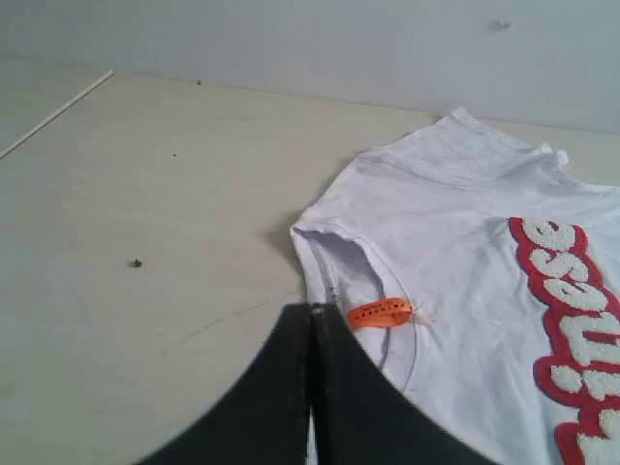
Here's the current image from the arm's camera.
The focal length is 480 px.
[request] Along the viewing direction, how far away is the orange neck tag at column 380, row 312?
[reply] Seen from the camera, the orange neck tag at column 380, row 312 lies at a depth of 335 mm.
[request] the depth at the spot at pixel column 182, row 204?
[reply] The z-distance from the camera to the spot at pixel column 182, row 204 is 445 mm.
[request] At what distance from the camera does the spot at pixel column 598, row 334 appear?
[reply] The depth of the spot at pixel column 598, row 334 is 346 mm.
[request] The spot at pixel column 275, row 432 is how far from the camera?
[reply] The spot at pixel column 275, row 432 has a depth from the camera of 65 mm.
